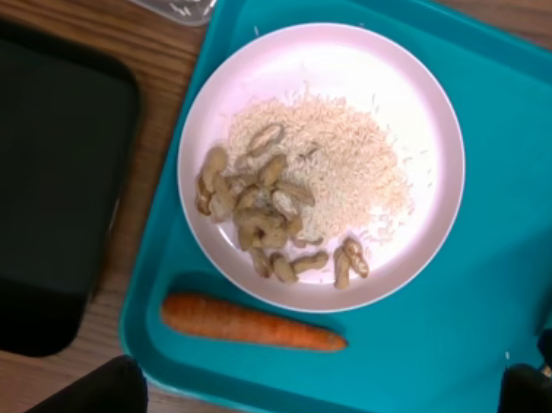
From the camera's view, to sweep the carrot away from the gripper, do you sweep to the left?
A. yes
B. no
A
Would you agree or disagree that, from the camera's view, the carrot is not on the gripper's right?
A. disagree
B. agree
B
